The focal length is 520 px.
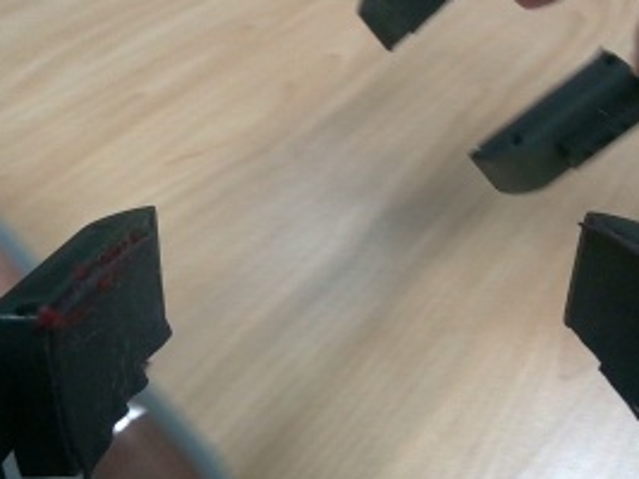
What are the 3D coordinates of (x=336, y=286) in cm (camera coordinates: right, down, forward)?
(0.8, 2.3, 25.8)

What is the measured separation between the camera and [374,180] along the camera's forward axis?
296 mm

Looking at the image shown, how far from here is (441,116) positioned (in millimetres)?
328

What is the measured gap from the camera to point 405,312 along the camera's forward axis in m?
0.253

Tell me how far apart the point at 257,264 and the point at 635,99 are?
0.181m

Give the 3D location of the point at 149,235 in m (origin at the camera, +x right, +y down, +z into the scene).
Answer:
(-0.029, -0.001, 0.090)

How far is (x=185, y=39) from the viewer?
356mm

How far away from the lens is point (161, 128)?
30.9 centimetres

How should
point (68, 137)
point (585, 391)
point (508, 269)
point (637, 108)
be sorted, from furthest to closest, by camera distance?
point (68, 137), point (508, 269), point (585, 391), point (637, 108)

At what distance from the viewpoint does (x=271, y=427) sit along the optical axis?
0.219 m

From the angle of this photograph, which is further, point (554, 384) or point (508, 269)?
point (508, 269)

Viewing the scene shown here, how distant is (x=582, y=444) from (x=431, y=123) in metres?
0.194

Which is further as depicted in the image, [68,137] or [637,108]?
[68,137]

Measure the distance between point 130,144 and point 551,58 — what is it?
295 millimetres

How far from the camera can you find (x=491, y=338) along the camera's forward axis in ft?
0.812

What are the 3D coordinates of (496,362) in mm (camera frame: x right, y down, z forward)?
(82, 57, 241)

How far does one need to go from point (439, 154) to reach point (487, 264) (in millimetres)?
77

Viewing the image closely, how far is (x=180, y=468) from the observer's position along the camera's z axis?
0.203 meters

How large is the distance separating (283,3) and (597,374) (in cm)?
32.0

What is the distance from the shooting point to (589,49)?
0.379m

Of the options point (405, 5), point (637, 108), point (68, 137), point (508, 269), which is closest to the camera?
point (637, 108)

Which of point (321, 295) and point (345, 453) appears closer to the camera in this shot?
point (345, 453)

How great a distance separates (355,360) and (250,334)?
50mm
